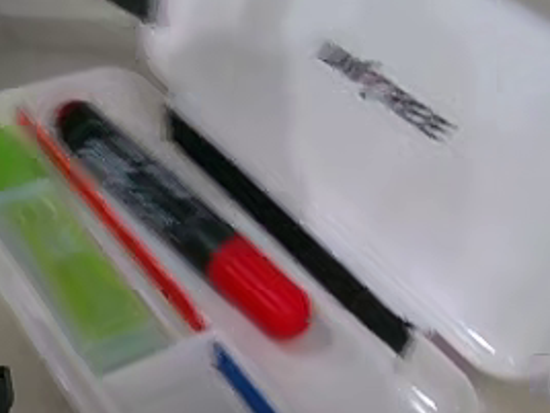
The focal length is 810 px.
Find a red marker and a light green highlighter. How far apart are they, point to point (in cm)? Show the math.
Red marker: pixel (241, 272), depth: about 23.9 cm
Light green highlighter: pixel (113, 327), depth: about 22.5 cm
Offset in the image plane: about 3.9 cm
Depth offset = 23.9 - 22.5 = 1.4 cm
Straight-line distance = sqrt(offset in the image plane^2 + depth offset^2) = sqrt(3.9^2 + 1.4^2) = 4.1 cm
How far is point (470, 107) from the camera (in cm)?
22.4
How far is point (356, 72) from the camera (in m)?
0.249
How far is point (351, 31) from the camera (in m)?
0.249
